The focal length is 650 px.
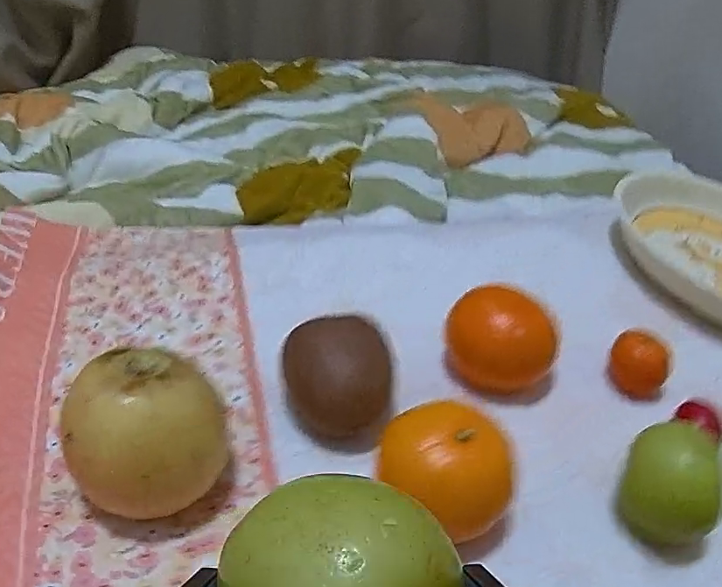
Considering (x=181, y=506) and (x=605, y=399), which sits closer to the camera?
(x=181, y=506)

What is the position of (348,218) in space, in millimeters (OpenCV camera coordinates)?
(-14, -87, 757)

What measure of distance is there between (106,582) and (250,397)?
4.65 inches

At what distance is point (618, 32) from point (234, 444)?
4.846ft

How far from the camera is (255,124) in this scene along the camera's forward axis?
1.03m

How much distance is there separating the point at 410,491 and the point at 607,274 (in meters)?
0.26

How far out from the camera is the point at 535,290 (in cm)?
40.7

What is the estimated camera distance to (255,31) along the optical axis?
1438mm

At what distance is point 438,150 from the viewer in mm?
943

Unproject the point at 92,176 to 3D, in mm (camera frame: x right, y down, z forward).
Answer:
(-388, -185, 898)

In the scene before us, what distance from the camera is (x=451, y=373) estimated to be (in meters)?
0.34

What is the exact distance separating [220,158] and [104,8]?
25.66 inches

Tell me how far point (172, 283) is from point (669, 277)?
0.32 metres

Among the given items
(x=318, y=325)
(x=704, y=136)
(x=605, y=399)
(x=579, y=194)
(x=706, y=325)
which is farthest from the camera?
(x=704, y=136)

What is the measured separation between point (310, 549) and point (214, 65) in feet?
4.25

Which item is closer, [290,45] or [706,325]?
[706,325]

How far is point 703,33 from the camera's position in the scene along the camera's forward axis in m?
1.13

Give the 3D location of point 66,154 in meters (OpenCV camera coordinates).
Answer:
(-0.437, -0.227, 0.908)

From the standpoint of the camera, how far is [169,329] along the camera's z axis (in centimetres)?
35.6

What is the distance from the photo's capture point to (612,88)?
147.1 cm

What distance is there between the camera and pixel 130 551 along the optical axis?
0.24m

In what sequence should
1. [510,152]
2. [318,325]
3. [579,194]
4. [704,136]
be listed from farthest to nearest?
1. [704,136]
2. [510,152]
3. [579,194]
4. [318,325]

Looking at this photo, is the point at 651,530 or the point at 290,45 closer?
the point at 651,530
